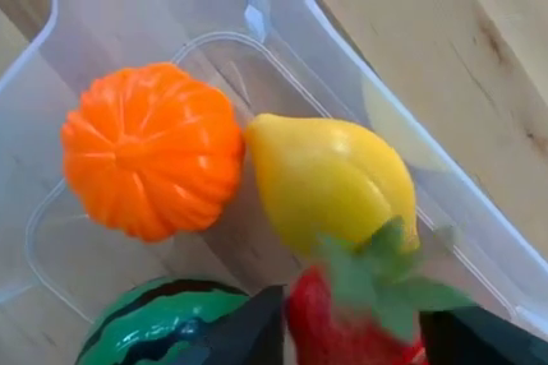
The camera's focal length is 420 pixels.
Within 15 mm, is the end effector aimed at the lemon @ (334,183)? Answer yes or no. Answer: no
